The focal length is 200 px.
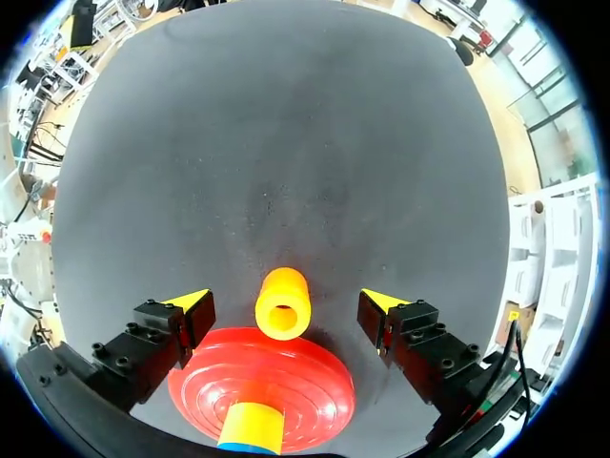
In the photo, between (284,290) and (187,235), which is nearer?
(284,290)

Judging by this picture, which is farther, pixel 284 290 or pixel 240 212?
pixel 240 212

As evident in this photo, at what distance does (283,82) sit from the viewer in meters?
0.148

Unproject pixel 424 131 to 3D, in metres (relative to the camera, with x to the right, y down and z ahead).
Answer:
(0.120, -0.084, 0.142)

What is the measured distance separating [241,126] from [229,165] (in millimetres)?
35

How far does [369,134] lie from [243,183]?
106 millimetres

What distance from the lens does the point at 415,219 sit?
0.136 metres

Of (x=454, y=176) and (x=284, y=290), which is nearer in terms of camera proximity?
(x=284, y=290)

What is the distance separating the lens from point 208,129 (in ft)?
0.479

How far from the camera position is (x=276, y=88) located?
0.485 feet

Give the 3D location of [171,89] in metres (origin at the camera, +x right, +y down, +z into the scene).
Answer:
(-0.133, -0.145, 0.152)

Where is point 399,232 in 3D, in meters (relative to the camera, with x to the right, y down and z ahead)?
(0.079, 0.007, 0.136)

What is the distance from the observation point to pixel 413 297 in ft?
0.431

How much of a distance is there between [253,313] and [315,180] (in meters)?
0.106

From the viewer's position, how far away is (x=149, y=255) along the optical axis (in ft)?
0.455

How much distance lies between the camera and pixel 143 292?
5.36 inches

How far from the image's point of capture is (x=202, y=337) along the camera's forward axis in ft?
0.266

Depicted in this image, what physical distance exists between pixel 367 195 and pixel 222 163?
111 millimetres

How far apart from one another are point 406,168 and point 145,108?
270mm

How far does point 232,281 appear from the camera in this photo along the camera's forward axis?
0.136 meters

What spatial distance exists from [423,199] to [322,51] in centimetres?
17.7
